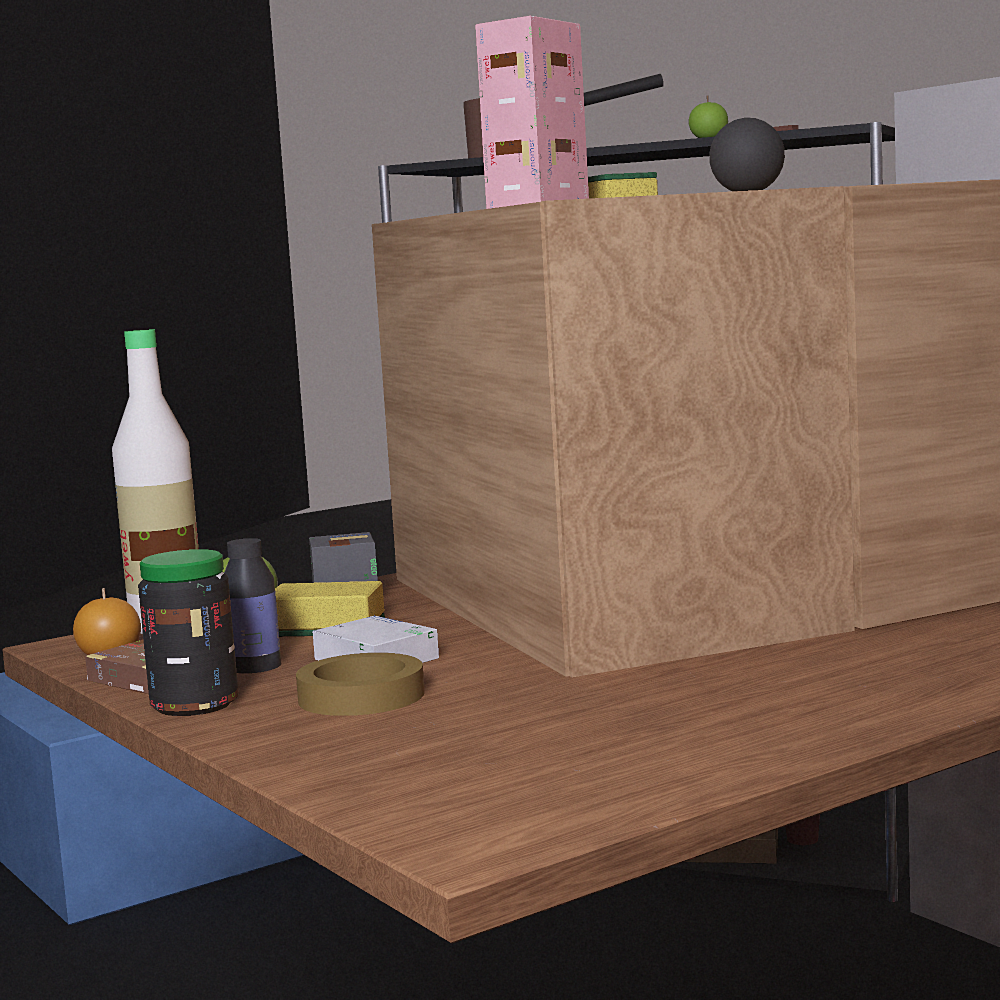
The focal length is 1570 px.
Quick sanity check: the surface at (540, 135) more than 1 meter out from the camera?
Yep
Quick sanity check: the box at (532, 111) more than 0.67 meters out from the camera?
Yep
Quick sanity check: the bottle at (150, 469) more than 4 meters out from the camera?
Nope
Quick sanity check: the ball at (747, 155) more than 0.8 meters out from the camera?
Yep
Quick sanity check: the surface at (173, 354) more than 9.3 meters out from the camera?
Nope
